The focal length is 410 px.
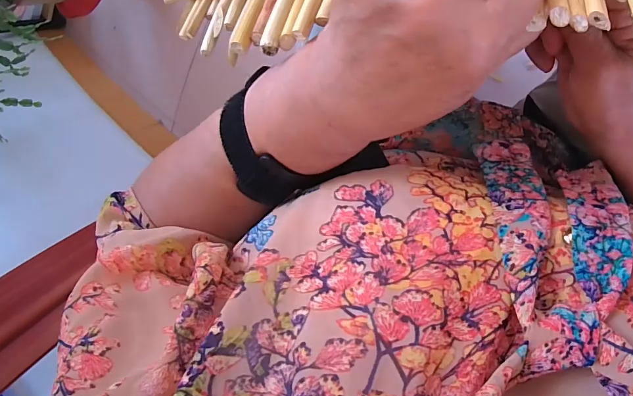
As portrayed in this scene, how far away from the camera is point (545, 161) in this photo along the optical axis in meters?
0.274

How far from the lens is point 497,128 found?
28.2 cm

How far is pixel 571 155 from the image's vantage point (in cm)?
28.3

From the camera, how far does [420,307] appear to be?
0.503 feet

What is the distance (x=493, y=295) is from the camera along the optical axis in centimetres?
15.8

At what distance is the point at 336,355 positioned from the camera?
0.147 metres

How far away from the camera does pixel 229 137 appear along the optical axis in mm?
219

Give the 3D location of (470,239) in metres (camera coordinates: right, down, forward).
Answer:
(0.067, 0.020, 0.171)

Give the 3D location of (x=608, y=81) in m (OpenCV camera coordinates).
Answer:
(0.143, -0.054, 0.156)

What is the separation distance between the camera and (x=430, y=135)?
296 mm

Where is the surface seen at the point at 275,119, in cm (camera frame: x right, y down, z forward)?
(-2.0, -3.7, 19.2)

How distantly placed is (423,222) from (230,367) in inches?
4.17

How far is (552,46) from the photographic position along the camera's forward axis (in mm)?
181
